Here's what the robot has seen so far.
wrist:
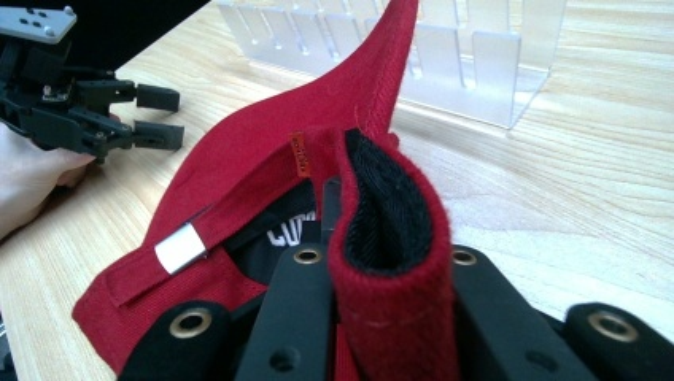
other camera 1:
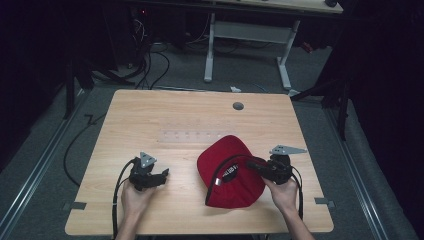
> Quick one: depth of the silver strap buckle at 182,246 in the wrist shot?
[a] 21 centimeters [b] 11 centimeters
a
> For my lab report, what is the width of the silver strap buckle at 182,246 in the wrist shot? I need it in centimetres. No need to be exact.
3 centimeters.
